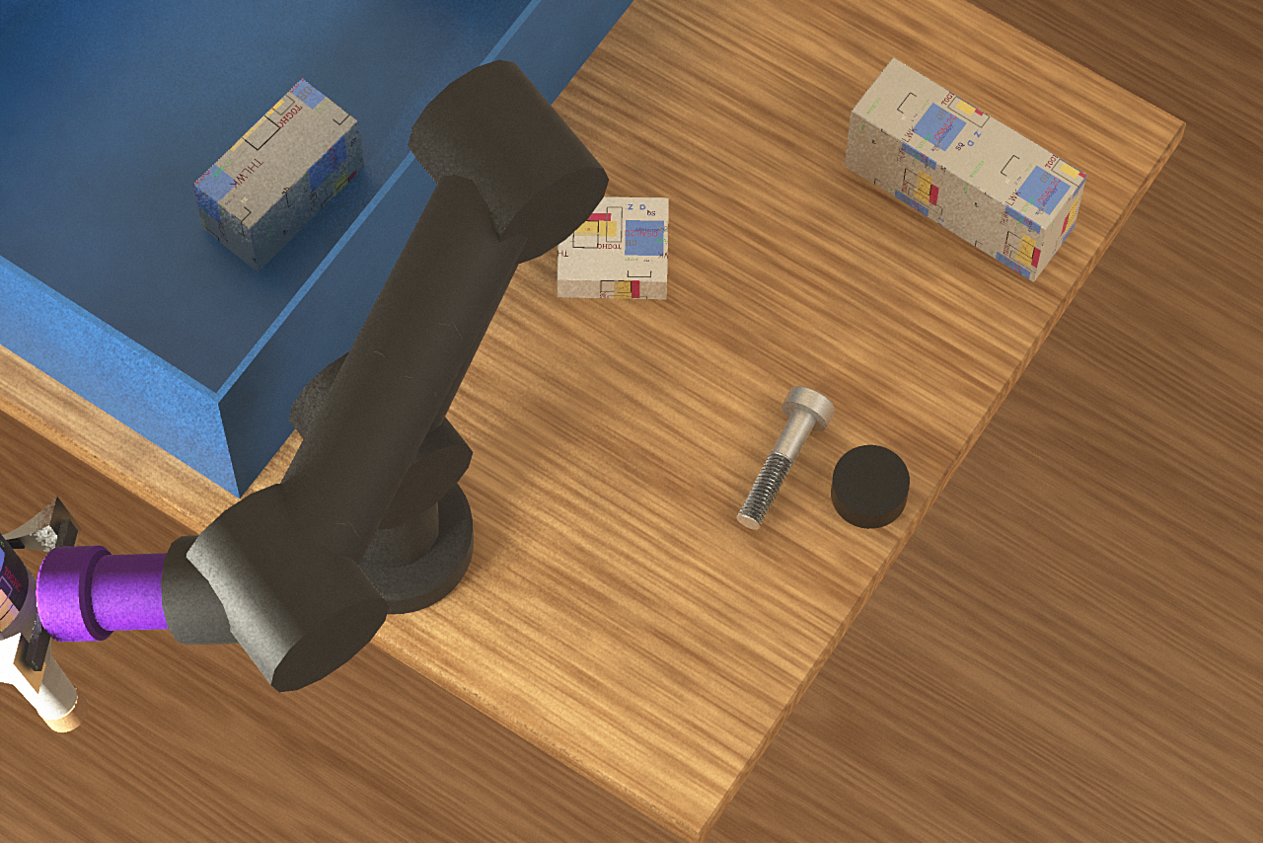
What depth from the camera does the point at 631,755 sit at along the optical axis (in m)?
2.706

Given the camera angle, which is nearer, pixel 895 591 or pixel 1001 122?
pixel 1001 122

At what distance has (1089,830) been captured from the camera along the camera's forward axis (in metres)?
3.527

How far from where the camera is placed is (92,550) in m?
2.356

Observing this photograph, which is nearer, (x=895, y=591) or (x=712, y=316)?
(x=712, y=316)

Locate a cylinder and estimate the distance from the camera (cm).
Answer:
(869, 487), 276.8 cm

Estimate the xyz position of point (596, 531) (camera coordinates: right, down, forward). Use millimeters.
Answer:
(-26, 82, 2779)

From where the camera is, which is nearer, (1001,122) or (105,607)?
(105,607)

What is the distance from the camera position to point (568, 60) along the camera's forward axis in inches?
114.52

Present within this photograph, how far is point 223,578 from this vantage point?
2298 millimetres

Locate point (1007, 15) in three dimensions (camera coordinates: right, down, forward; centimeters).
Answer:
(39.4, -42.5, 389.8)

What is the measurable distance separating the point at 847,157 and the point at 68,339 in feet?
2.035

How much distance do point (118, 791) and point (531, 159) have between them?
1.377 m

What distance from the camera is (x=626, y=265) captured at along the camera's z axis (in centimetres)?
283.7

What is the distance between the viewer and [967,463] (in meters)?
3.684

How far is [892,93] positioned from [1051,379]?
938 millimetres

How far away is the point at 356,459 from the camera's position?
7.577 ft

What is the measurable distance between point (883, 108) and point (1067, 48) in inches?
43.09
